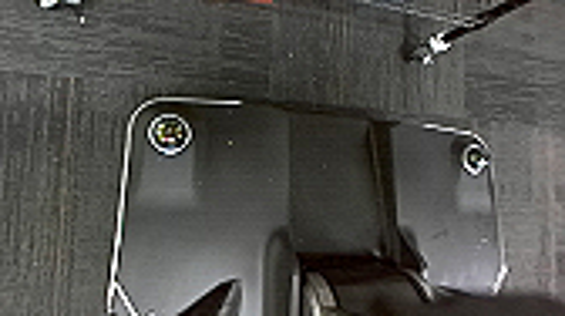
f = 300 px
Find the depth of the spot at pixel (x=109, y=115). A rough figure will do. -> ~0.63 meters
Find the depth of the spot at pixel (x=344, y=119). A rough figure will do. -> ~0.56 meters
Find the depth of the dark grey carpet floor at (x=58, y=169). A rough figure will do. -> ~0.60 meters
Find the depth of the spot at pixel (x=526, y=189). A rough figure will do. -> ~0.99 meters
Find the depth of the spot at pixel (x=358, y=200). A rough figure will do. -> ~0.52 meters
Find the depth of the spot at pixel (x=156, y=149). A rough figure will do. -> ~0.41 meters
